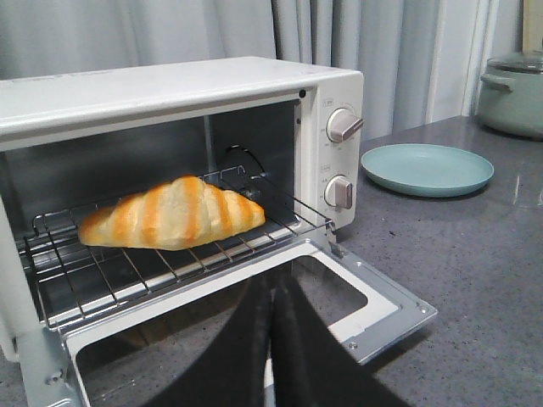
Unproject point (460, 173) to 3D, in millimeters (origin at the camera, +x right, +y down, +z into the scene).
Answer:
(295, -21, 659)

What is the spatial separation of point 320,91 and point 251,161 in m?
0.135

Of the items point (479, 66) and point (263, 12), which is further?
point (479, 66)

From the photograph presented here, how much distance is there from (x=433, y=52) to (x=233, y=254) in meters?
0.701

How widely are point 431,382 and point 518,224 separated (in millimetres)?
292

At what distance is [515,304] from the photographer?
1.278 feet

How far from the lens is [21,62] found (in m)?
0.528

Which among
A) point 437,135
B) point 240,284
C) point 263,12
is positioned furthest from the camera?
point 437,135

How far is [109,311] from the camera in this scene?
1.113 feet

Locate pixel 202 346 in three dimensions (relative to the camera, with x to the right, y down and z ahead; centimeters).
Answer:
(-6.0, 13.8, 36.2)

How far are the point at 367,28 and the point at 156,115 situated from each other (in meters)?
0.589

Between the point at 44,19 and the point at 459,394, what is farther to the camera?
the point at 44,19

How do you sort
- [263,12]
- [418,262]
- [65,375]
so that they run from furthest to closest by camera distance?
1. [263,12]
2. [418,262]
3. [65,375]

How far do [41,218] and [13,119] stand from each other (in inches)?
6.70

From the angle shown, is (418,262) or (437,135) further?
(437,135)

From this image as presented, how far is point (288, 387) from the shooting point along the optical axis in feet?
0.220

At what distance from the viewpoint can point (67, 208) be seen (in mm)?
428

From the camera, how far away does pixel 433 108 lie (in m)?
0.939

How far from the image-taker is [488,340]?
35.2 centimetres

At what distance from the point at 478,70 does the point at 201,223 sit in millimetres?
850

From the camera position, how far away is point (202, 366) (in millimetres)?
71

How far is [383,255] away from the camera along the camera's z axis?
1.558ft

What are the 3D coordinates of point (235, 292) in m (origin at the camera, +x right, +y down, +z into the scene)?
(-0.037, 0.106, 0.419)
